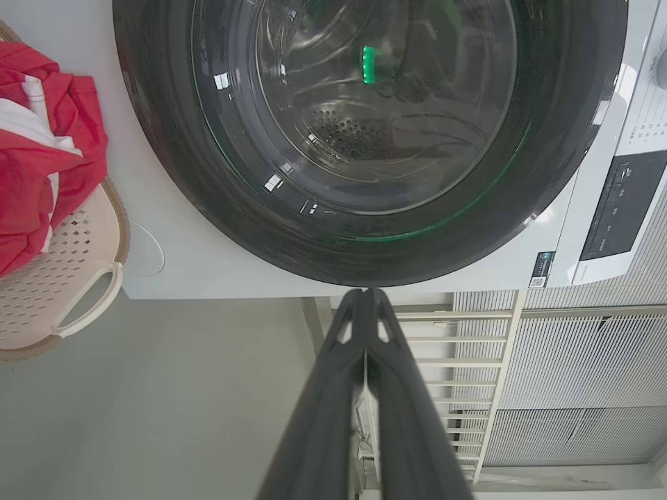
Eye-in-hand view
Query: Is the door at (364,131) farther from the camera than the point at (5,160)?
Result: yep
